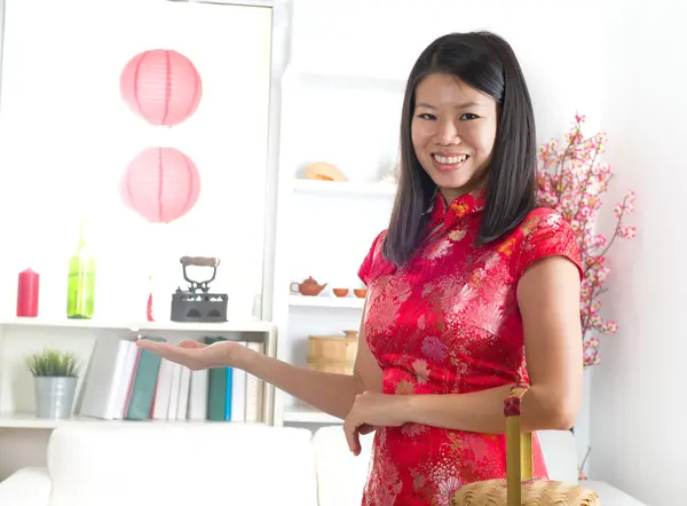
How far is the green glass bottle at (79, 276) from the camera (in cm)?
344.5
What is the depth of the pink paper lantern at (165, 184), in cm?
362.7
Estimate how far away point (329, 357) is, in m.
3.377
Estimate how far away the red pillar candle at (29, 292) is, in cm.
342.4
